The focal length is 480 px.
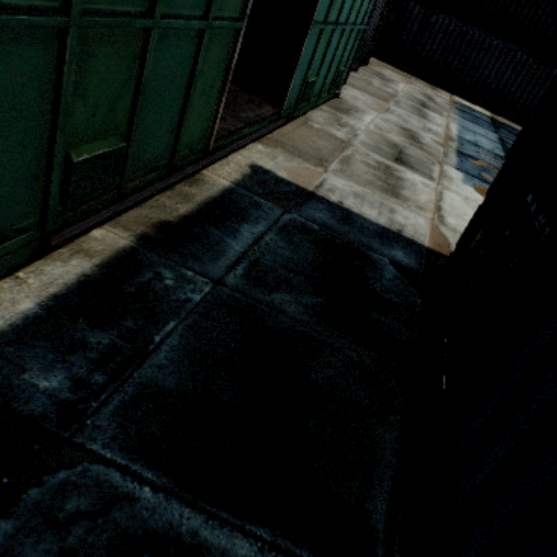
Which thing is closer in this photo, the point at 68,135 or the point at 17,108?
the point at 17,108

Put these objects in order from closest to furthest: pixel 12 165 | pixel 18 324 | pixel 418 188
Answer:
pixel 12 165 < pixel 18 324 < pixel 418 188

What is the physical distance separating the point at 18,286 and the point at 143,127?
64.2 inches

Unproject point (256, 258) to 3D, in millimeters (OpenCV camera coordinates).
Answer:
(-187, -224, 4982)

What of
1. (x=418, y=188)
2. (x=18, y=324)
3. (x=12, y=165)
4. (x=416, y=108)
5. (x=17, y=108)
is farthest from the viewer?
(x=416, y=108)

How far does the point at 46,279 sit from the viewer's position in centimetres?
385

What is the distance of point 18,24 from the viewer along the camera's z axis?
262 centimetres

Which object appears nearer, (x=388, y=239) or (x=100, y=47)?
(x=100, y=47)

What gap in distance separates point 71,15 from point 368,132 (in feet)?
28.1

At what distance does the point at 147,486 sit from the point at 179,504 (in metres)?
0.20

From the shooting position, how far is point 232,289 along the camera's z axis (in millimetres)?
4439

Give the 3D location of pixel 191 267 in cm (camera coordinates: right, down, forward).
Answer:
(-75, -12, 452)

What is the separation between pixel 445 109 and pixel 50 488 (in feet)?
59.4

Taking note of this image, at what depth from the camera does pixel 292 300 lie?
15.1ft

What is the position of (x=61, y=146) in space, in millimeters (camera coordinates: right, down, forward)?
(-1413, -895, 3389)

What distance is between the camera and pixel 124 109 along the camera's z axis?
3.93m

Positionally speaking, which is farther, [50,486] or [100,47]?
[100,47]

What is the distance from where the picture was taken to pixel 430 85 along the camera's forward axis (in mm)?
21716

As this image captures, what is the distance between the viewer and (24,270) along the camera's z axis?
3862mm

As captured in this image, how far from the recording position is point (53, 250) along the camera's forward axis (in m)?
3.99

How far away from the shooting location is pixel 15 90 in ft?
9.46

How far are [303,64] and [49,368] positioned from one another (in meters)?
6.54

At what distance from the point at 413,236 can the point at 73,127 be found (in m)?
4.69
